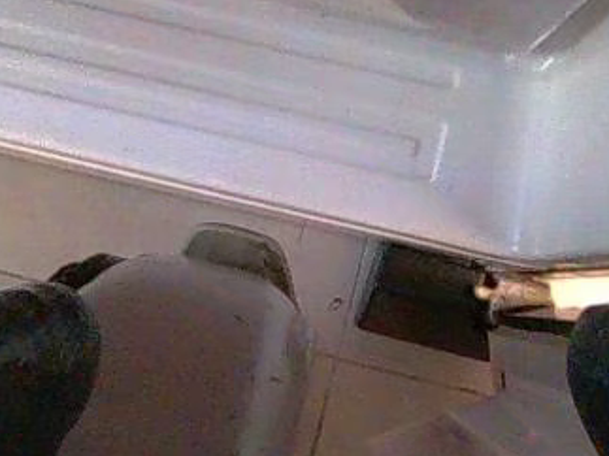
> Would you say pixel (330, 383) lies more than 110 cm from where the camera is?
No.
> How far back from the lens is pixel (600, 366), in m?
Roughly 0.097 m.
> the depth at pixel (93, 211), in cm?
Roughly 53.7 cm.
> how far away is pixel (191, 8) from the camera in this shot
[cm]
Roughly 36.4 cm.
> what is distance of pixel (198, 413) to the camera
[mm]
Roughly 122 mm.
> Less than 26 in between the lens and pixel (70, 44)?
Yes.
